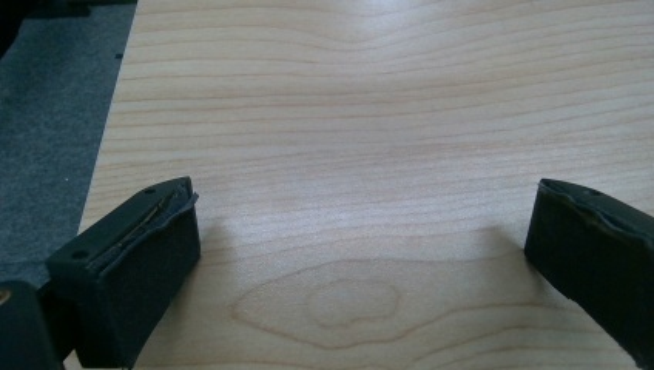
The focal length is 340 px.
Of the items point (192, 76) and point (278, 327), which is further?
point (192, 76)

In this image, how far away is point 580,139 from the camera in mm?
131

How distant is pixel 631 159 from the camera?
0.416 feet

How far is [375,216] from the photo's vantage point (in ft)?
0.39

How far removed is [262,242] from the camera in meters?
0.12

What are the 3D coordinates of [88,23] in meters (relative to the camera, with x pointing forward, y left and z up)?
(1.007, 0.724, 0.490)

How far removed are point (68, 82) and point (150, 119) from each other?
1.04m

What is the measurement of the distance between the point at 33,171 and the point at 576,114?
105.3 cm

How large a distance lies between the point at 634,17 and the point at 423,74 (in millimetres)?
110

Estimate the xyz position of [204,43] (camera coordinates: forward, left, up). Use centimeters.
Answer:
(15.6, 5.8, 6.6)

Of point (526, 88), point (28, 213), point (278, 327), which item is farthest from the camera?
point (28, 213)

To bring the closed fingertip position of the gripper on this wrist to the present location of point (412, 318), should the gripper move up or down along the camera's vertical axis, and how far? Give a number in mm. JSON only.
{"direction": "down", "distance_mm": 35}

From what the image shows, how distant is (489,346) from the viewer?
4.03 inches

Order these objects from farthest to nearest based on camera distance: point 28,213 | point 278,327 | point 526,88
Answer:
point 28,213
point 526,88
point 278,327

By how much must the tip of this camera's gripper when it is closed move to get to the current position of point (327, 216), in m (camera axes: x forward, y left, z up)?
(0.006, 0.009, -0.004)

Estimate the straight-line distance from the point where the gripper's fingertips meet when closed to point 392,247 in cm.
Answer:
1.9

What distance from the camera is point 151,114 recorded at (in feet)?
0.46

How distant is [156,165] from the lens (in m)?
0.13

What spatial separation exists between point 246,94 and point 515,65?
0.12 meters

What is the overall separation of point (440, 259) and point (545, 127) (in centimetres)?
7.3

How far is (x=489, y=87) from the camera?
5.64 inches

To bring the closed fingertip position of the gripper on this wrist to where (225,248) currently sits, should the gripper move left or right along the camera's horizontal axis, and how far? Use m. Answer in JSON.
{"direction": "left", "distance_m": 0.045}

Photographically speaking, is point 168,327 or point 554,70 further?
point 554,70

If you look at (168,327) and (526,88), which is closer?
(168,327)

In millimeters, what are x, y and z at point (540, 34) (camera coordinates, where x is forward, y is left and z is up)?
(156, -100, 71)

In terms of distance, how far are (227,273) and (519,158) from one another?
0.381ft

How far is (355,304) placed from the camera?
0.354 feet
